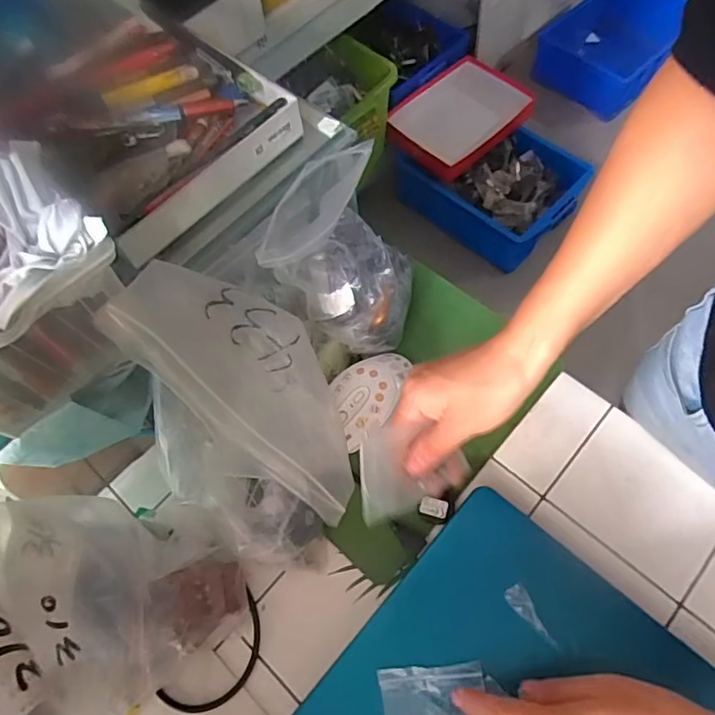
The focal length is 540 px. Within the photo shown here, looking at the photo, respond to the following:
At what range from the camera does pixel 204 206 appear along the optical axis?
1.312ft

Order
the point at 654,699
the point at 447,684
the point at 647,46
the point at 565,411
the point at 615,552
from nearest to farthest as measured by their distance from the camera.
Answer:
the point at 654,699 < the point at 447,684 < the point at 615,552 < the point at 565,411 < the point at 647,46

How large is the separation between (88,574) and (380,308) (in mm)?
285

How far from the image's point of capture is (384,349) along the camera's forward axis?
0.493m

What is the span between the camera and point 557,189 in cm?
139.1

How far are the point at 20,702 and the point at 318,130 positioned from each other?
40.9cm

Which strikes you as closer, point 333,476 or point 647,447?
point 333,476

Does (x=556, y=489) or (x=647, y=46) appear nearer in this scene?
(x=556, y=489)

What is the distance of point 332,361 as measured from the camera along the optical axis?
48.0cm

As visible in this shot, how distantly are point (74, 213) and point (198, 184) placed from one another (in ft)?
0.417

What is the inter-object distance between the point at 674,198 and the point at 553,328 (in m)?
0.098

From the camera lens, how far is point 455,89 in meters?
1.447

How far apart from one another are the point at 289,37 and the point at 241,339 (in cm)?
89.7

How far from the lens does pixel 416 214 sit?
1319 mm

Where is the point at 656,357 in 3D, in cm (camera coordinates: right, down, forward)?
(25.1, 0.0, 45.7)

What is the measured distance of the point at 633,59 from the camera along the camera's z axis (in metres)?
1.789

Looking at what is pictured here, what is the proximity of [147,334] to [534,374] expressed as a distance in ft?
0.770

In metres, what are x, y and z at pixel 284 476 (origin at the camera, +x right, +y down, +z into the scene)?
(-0.049, 0.081, 0.370)

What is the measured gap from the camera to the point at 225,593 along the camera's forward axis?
40.9cm

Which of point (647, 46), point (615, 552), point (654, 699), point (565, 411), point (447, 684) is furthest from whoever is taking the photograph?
point (647, 46)

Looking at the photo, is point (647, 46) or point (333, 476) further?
point (647, 46)

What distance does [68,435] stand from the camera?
41.8 cm

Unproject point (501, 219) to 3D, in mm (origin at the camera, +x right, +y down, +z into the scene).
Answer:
(365, -350, 1381)
